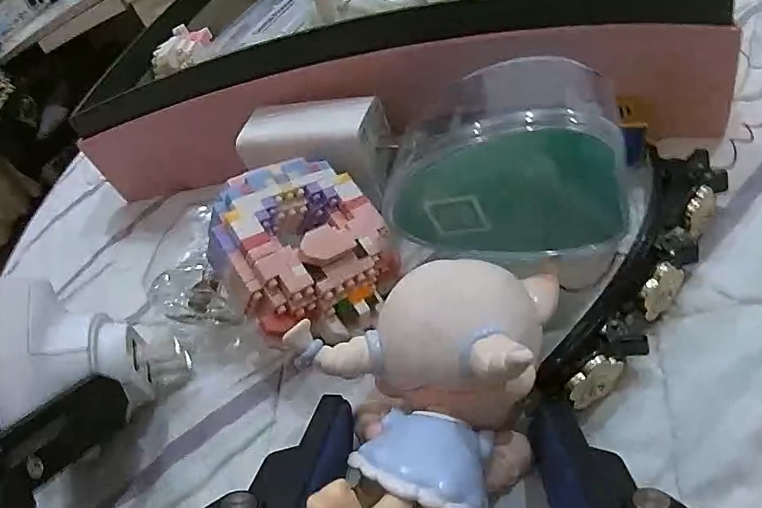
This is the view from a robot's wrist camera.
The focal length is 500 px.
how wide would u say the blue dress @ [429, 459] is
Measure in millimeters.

25 millimeters

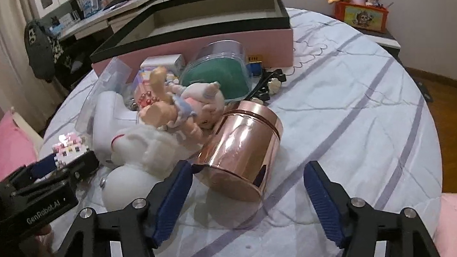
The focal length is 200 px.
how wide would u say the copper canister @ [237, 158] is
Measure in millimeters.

39 millimeters

